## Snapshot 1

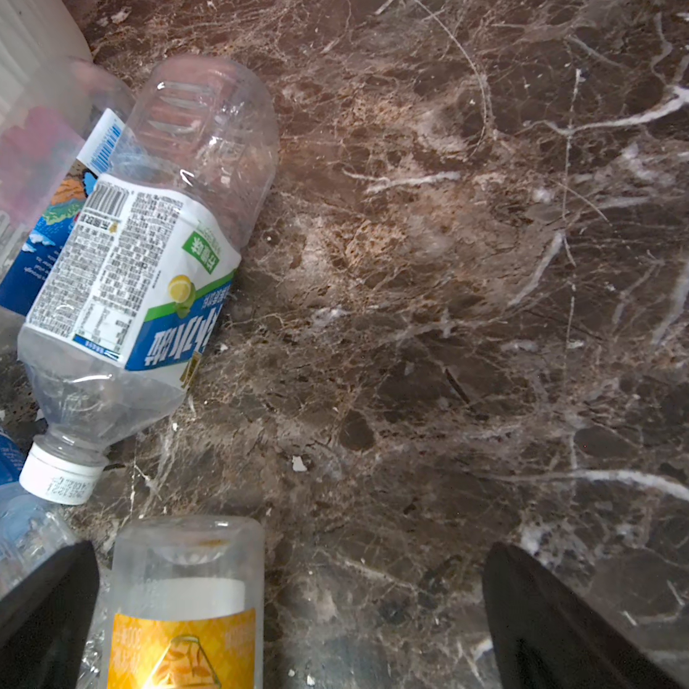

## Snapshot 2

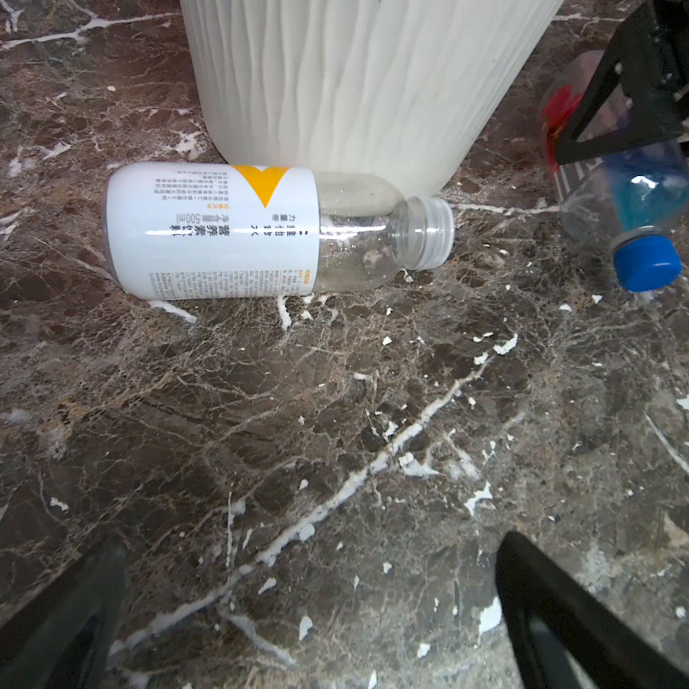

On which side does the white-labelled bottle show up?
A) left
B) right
A)

